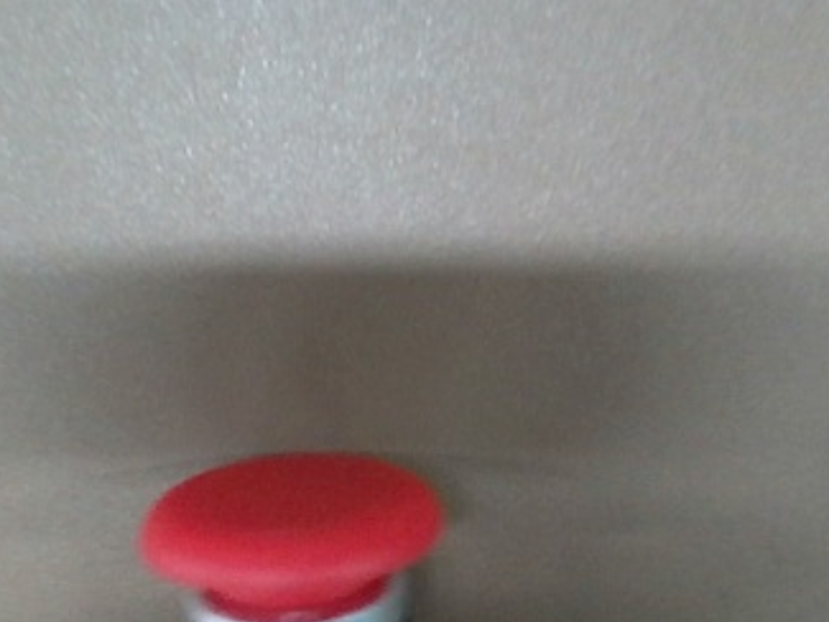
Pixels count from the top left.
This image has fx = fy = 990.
- Do you know how wide the red-capped button is?
- 38mm.
- How far away does the red-capped button sit from the point where this was shot?
- 122mm.
